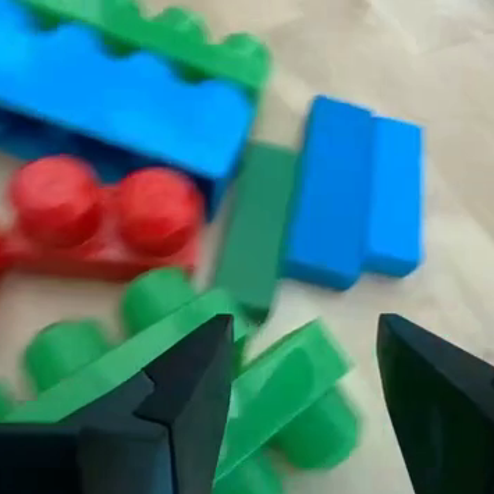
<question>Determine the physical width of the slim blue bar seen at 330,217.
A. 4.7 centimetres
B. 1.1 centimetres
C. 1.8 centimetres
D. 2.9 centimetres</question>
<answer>D</answer>
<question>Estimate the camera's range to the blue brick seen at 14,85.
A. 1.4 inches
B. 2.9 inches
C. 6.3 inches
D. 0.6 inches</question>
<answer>C</answer>
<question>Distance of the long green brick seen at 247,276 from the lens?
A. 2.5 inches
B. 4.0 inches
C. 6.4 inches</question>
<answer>C</answer>
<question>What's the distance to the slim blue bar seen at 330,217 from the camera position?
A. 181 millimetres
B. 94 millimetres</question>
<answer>A</answer>
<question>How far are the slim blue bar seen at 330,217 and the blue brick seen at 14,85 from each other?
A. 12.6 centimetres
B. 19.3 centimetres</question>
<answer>A</answer>
